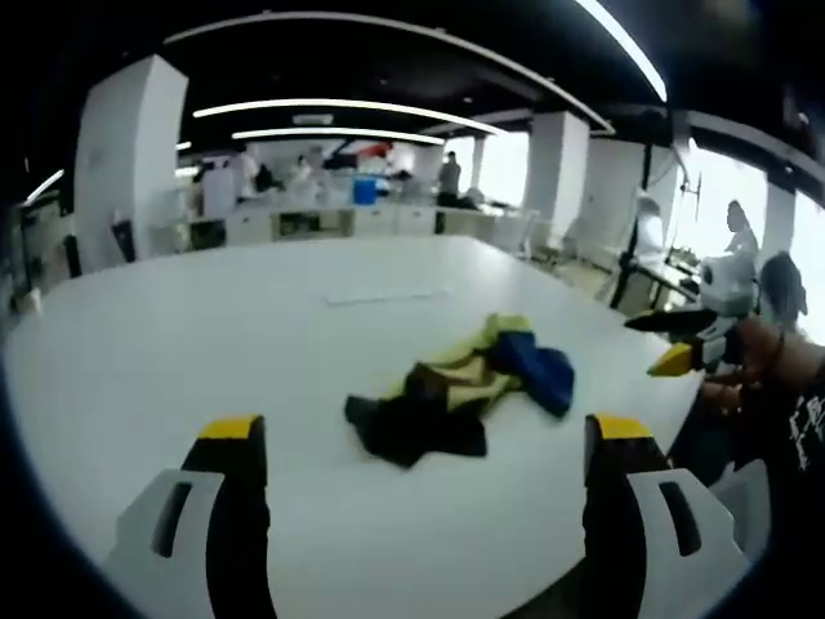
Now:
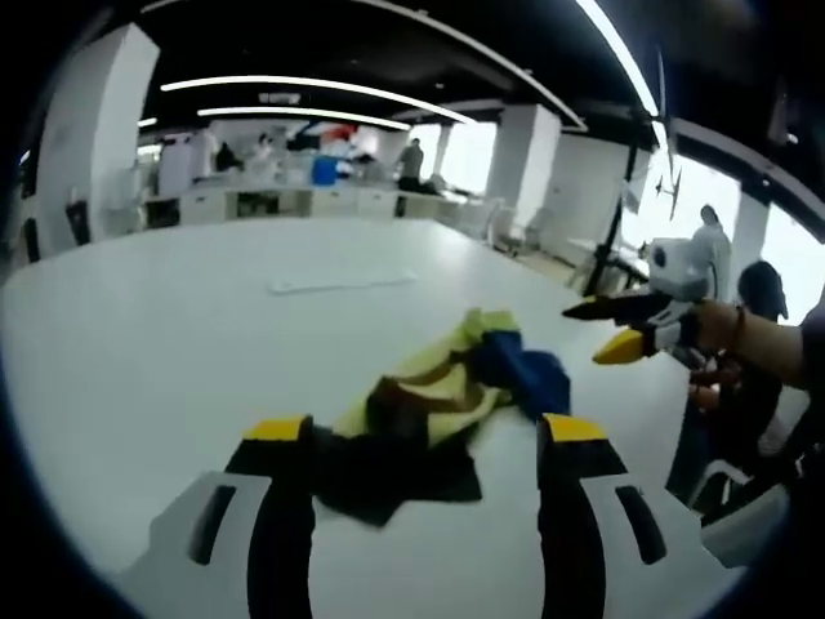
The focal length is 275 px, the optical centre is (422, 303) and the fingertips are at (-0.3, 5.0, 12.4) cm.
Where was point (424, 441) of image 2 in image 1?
[444, 405]
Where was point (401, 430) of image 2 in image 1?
[426, 394]
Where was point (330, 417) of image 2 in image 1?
[376, 392]
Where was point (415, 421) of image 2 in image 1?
[438, 389]
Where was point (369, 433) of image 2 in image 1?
[402, 396]
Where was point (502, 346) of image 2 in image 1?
[515, 344]
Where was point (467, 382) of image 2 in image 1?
[484, 370]
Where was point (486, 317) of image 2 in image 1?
[502, 320]
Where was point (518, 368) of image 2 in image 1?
[529, 362]
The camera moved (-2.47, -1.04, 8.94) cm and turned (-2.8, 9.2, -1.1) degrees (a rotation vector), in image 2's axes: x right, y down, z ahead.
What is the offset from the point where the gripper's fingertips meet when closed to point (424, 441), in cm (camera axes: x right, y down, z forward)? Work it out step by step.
Same point in image 1: (444, 405)
Lens distortion: too large to triangulate
Depth by eye ≈ 18.7 cm
Right of the camera ≈ 0.2 cm
Down from the camera ≈ 10.4 cm
Offset = (right, down, depth) - fingertips = (0.2, 10.4, 18.7) - (-0.3, 5.0, 12.4) = (0.5, 5.4, 6.3) cm
Would the fingertips close on that exact spot? no
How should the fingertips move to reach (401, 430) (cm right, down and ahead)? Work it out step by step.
Same point in image 1: (426, 394)
Lens distortion: too large to triangulate
Depth by eye ≈ 18.6 cm
Right of the camera ≈ -1.5 cm
Down from the camera ≈ 9.3 cm
Offset = (right, down, depth) - fingertips = (-1.5, 9.3, 18.6) - (-0.3, 5.0, 12.4) = (-1.2, 4.3, 6.2) cm
Would the fingertips close on that exact spot? no
